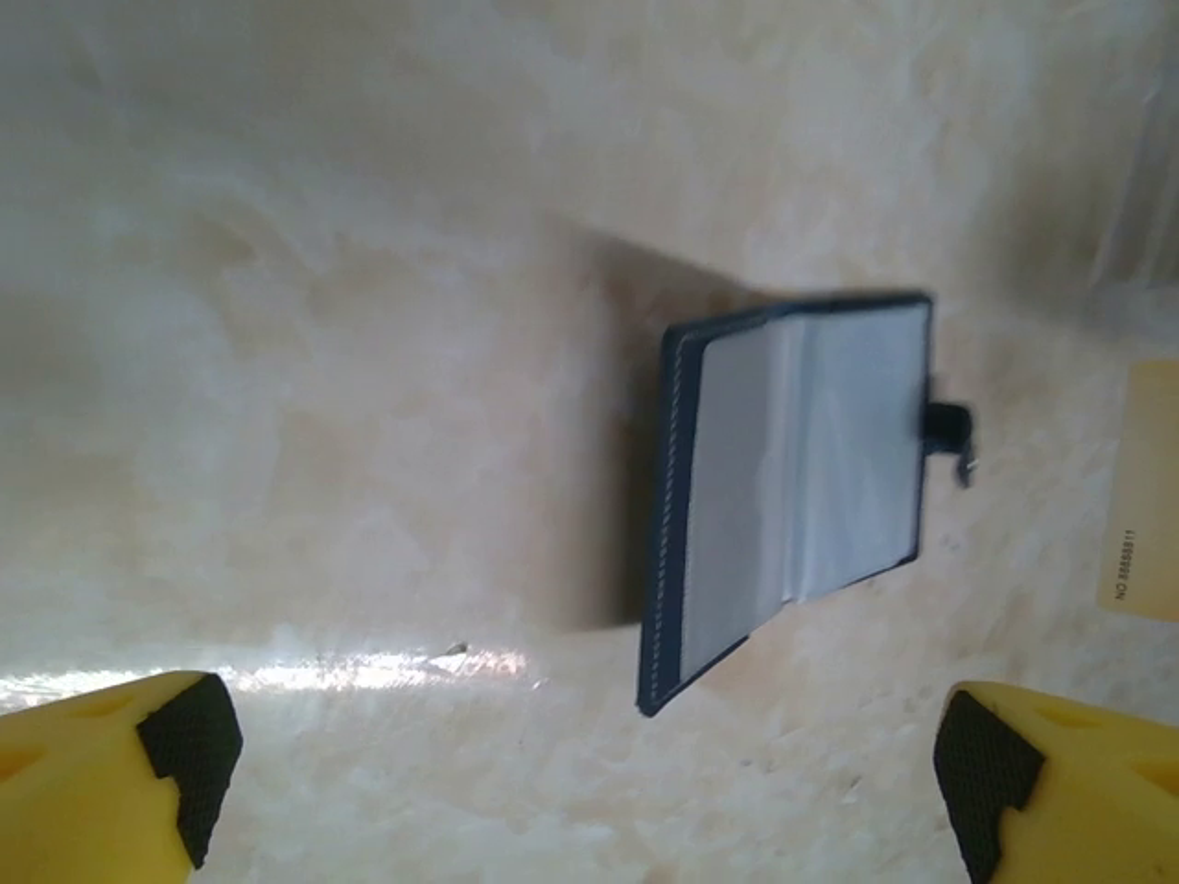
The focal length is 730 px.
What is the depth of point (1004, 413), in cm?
31.6
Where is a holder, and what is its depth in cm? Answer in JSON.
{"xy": [791, 488], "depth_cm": 23.1}
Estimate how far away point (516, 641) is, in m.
0.197
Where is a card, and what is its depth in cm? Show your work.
Location: (1154, 488)
Edge pixels: (1138, 365), (1138, 614)
Apparent size = 614 - 365 = 249 px
Physical size ≈ 8.1 cm
Depth = focal length · physical size / apparent size = 730 · 8.1 / 249 = 23.7 cm
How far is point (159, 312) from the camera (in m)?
0.136
